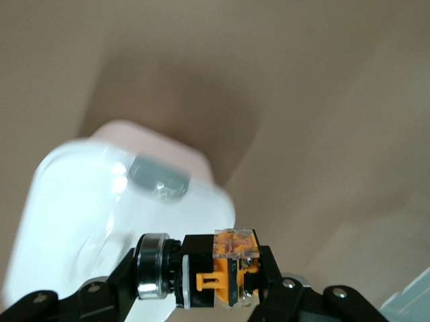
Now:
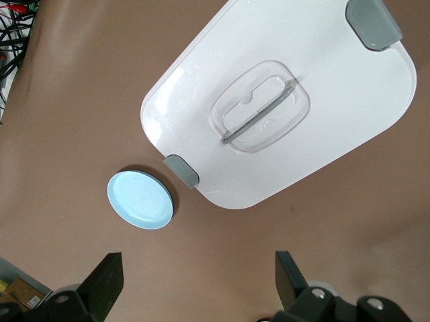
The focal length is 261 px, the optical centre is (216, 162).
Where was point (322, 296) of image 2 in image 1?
on the gripper
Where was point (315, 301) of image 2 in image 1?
on the gripper
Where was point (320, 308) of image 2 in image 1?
on the gripper
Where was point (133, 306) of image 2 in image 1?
out of view
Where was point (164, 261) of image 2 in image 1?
out of view
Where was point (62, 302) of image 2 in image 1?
on the gripper
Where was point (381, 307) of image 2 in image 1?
on the gripper
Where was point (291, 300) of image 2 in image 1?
on the gripper
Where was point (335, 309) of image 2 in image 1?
on the gripper
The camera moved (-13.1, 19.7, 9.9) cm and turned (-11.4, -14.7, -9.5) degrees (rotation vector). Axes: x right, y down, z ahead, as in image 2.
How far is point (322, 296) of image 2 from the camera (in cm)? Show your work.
Same point in image 1: it moves with the camera, so can't triangulate
Depth: about 10.2 cm
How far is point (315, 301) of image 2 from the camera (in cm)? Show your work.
Same point in image 1: it moves with the camera, so can't triangulate
Depth: about 9.9 cm
